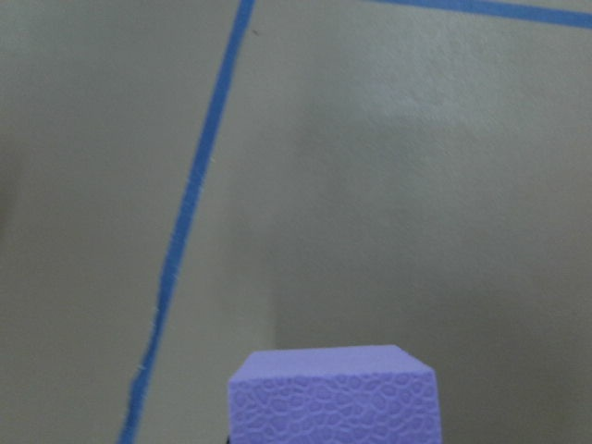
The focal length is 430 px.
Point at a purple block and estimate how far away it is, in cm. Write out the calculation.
Position in the image: (282, 411)
Opposite edges: (228, 394), (437, 394)
Span in pixels = 437 - 228 = 209 px
Real span: about 6.2 cm
Depth = focal length * real span / span in pixels = 430 * 6.2 / 209 = 12.8 cm
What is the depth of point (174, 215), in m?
0.261
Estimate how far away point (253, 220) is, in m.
0.254
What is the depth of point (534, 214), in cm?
23.5
